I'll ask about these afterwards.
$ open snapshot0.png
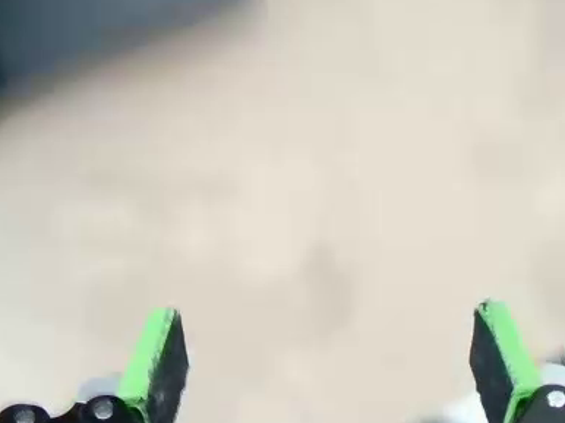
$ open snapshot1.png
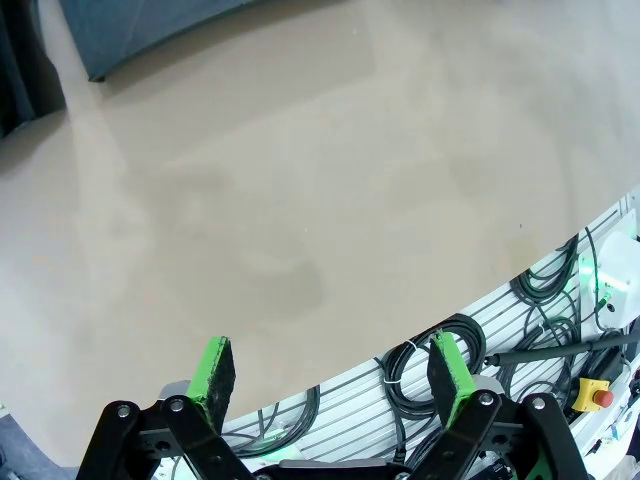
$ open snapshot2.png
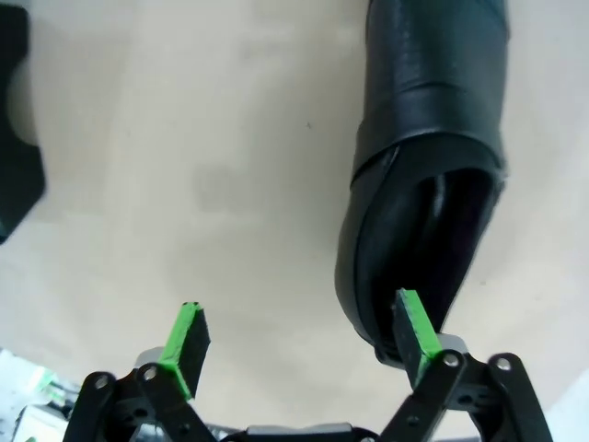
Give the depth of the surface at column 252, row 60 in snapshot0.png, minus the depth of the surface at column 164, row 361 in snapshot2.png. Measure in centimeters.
21
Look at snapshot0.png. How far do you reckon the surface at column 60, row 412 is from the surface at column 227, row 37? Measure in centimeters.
26
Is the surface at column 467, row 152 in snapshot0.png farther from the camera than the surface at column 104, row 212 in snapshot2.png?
Yes.
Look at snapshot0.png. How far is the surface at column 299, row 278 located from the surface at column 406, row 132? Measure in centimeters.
11
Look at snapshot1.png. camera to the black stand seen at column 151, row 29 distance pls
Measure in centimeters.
18
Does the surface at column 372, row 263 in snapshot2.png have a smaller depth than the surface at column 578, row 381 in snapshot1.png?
Yes.
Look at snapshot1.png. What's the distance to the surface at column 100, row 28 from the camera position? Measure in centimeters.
17
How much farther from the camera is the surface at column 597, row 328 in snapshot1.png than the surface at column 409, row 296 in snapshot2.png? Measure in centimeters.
47
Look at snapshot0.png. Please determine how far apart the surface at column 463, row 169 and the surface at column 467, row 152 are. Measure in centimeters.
1
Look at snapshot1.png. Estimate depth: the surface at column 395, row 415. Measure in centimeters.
52
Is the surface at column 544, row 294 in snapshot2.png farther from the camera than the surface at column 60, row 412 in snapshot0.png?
No.
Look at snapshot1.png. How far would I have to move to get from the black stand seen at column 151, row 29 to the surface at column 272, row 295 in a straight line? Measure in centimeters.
22
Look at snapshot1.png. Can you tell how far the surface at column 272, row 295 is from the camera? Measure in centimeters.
30
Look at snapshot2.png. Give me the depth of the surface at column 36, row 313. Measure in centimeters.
31
